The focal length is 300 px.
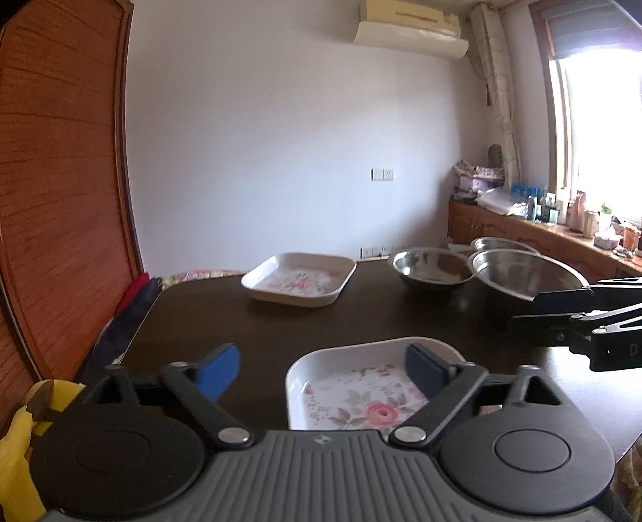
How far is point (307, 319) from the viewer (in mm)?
340

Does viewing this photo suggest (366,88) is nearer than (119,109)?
No

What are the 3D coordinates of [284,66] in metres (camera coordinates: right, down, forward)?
(-0.267, -1.422, 1.637)

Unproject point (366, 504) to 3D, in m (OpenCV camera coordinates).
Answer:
(0.007, 0.040, 0.041)

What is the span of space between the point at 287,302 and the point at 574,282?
38.3cm

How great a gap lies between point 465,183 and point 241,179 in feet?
5.166

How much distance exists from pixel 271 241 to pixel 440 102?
164.5 cm

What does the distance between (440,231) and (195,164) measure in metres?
1.870

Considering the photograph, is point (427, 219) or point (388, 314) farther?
point (427, 219)

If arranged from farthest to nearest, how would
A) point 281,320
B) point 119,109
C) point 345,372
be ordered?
point 119,109
point 281,320
point 345,372

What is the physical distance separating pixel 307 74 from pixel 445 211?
143.4 centimetres

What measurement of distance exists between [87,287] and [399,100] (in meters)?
2.118

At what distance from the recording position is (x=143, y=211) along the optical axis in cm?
182.7

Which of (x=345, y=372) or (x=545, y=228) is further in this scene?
(x=545, y=228)

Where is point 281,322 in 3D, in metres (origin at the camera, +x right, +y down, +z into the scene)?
(-0.049, 0.051, 0.335)

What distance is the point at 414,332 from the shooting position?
0.303 metres

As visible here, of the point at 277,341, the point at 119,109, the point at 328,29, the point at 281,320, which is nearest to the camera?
the point at 277,341

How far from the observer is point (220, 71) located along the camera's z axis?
158.2 centimetres

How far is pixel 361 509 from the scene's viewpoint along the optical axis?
40mm

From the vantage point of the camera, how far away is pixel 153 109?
1.587 m

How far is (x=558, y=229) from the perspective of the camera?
1210 mm

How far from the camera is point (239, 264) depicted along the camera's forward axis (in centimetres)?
207.5

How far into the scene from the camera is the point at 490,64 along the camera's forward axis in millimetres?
1491
